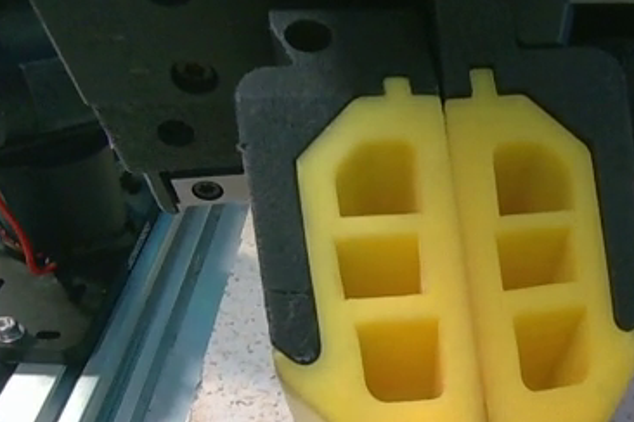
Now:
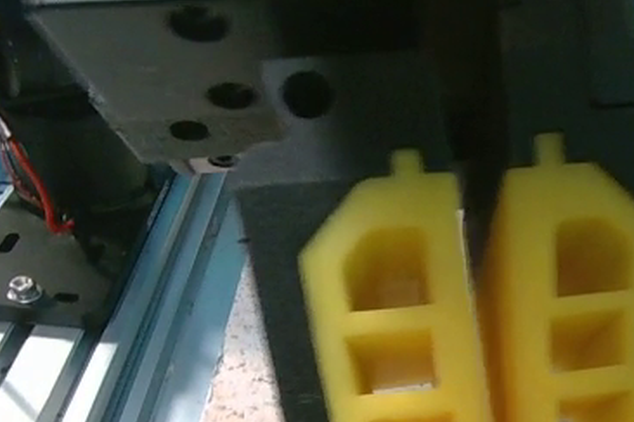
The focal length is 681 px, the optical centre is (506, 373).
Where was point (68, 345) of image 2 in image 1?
[50, 380]
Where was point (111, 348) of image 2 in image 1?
[92, 381]
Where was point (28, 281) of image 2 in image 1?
[10, 321]
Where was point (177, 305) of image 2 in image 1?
[159, 338]
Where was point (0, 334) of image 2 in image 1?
out of view
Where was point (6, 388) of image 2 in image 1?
out of view
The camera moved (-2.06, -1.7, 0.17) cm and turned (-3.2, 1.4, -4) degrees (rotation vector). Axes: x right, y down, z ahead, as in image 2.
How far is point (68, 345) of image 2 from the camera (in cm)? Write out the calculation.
Same point in image 1: (50, 380)
Lens distortion: too large to triangulate
Estimated depth ≈ 31.6 cm
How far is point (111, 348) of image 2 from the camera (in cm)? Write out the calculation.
Same point in image 1: (92, 381)
Lens distortion: small
With the camera's turn undone = (92, 381) rotated by (3.2, -1.4, 4) degrees = (70, 313)
Disparity in x = 70 - 111 = -41 px
Pixels from centre = 70 - 506 = -436 px
Depth = (focal length × move right - pixels from centre × move ahead) / disparity = (681 × (-2.06) - (-436) × 0.17) / (-41) = (-1402.86 - (-74.12)) / (-41) = -1328.74 / (-41) = 32.4 cm
